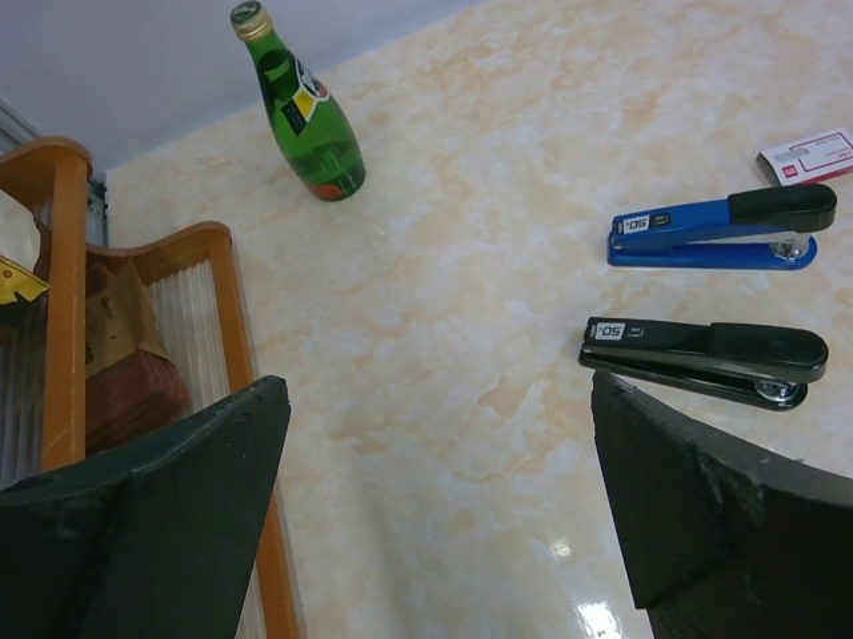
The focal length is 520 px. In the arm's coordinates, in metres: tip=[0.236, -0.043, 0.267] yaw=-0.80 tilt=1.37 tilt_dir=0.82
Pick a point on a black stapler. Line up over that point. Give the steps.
Black stapler: at (753, 365)
Going straight down, the gripper lands at: (516, 512)
Offset right in the picture ≈ 0.157 m
Offset up in the picture ≈ 0.074 m
Picture right, in the arm's axes = (cos(yaw), sin(yaw)) = (cos(-0.80), sin(-0.80)) = (0.697, -0.717)
Picture up, in the arm's axes = (-sin(yaw), cos(yaw)) = (0.717, 0.697)
Move = offset right * picture right + offset up * picture up = 0.157 * (0.697, -0.717) + 0.074 * (0.717, 0.697) = (0.162, -0.061) m
New position = tip + move = (0.236, -0.043) + (0.162, -0.061) = (0.398, -0.104) m
Length of the move = sqrt(0.162^2 + (-0.061)^2) = 0.173 m
Already lined up (within 0.02 m)? 0.173 >= 0.02, so no
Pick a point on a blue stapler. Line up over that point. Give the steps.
Blue stapler: at (753, 229)
Going straight down, the gripper lands at: (516, 512)
Offset right in the picture ≈ 0.186 m
Offset up in the picture ≈ 0.180 m
Picture right, in the arm's axes = (cos(yaw), sin(yaw)) = (cos(-0.80), sin(-0.80)) = (0.697, -0.717)
Picture up, in the arm's axes = (-sin(yaw), cos(yaw)) = (0.717, 0.697)
Move = offset right * picture right + offset up * picture up = 0.186 * (0.697, -0.717) + 0.180 * (0.717, 0.697) = (0.259, -0.008) m
New position = tip + move = (0.236, -0.043) + (0.259, -0.008) = (0.495, -0.051) m
Length of the move = sqrt(0.259^2 + (-0.008)^2) = 0.259 m
Already lined up (within 0.02 m)? 0.259 >= 0.02, so no
